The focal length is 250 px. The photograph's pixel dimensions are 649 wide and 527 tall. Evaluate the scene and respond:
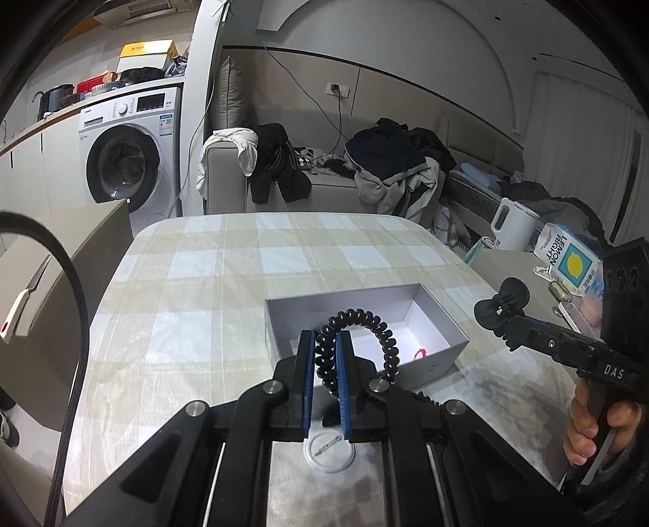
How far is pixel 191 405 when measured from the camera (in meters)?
0.066

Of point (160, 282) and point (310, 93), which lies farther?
point (310, 93)

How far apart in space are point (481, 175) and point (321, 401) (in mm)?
2331

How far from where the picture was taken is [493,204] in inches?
61.40

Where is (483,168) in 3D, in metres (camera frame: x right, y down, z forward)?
(1.725, -1.174, 2.117)

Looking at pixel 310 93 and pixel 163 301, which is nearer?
pixel 163 301

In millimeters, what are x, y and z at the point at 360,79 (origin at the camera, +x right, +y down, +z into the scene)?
(278, -1519, 1466)

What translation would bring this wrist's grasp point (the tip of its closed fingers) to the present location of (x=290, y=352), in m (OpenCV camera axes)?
(-0.036, 0.045, 0.124)

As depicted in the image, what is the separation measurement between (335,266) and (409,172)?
111.3 centimetres

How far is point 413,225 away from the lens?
0.635 metres

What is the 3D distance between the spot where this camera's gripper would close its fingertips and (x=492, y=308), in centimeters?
12.9

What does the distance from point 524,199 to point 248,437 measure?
248.2 cm

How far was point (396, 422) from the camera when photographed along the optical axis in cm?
6.2

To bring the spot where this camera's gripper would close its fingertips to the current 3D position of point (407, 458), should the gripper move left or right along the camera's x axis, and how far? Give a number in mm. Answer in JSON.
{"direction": "right", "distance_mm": 21}

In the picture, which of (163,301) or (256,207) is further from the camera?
(256,207)

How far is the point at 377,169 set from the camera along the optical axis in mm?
1234

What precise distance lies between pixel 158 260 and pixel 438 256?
21.54 inches

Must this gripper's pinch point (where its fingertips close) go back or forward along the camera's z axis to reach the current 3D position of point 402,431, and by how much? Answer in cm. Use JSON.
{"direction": "back", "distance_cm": 7.2}

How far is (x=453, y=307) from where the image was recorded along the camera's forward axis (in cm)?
36.5

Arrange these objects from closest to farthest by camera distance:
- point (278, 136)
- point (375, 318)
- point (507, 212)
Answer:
point (375, 318)
point (507, 212)
point (278, 136)

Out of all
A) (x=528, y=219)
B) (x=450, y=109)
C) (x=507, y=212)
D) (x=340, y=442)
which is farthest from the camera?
(x=450, y=109)

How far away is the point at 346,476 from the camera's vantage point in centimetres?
15.6

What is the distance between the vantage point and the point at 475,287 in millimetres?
428

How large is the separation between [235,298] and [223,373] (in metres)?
0.114

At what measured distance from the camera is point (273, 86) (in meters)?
1.345

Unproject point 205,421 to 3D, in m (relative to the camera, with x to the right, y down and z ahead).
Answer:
(-0.036, 0.045, 0.061)

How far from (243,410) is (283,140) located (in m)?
1.417
